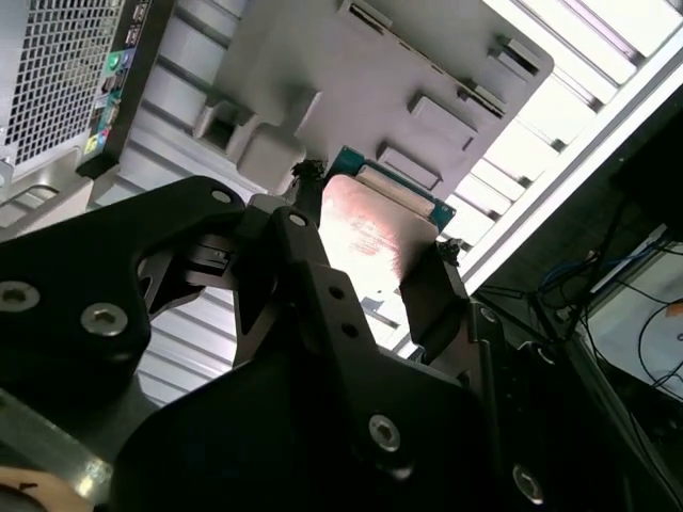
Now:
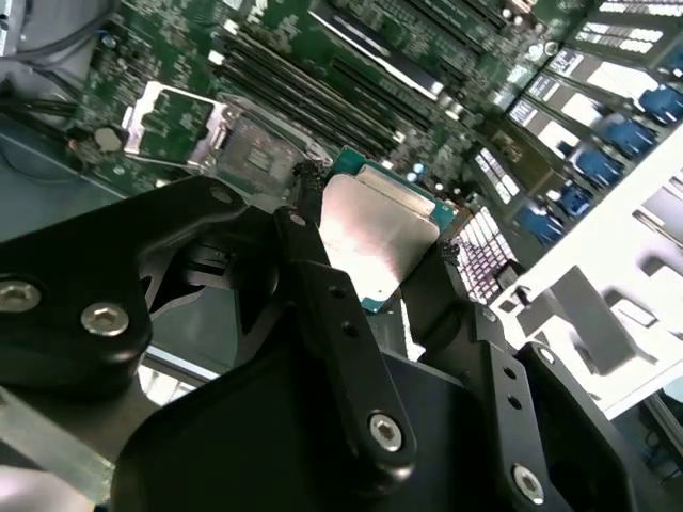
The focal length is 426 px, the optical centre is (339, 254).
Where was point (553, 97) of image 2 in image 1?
out of view
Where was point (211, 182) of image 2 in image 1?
on the gripper
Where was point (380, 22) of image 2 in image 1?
out of view
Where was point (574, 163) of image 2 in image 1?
out of view
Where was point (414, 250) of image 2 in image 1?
moved
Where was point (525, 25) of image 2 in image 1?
out of view
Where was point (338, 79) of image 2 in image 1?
out of view
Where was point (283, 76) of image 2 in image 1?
out of view
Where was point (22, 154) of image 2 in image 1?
out of view
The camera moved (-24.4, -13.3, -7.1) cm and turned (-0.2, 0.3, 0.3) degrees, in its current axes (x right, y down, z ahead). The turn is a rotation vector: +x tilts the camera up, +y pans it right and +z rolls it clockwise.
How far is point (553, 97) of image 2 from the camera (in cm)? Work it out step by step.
Same point in image 1: out of view, so can't triangulate
Depth ≈ 32.1 cm
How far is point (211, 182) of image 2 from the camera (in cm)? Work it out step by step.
Same point in image 1: it moves with the camera, so can't triangulate
Depth ≈ 10.8 cm
